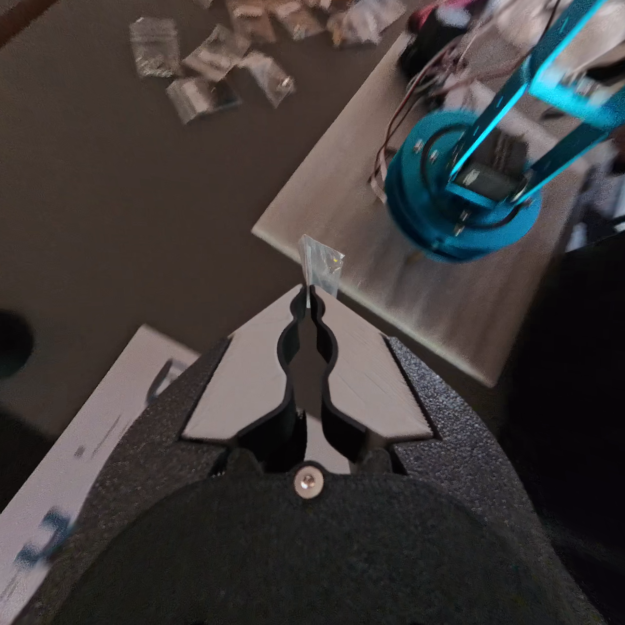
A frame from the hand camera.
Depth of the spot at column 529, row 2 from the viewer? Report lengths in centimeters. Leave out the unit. 36.1
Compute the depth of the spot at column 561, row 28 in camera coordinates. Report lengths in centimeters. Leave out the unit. 12.1
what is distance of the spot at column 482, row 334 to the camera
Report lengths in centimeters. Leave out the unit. 26.6
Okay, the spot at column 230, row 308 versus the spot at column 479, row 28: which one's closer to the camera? spot at column 230, row 308
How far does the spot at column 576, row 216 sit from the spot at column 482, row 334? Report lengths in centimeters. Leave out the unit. 20.3
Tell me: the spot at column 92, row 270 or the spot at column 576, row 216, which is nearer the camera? spot at column 92, row 270
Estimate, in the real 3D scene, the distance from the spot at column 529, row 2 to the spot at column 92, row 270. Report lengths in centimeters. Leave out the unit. 63.6
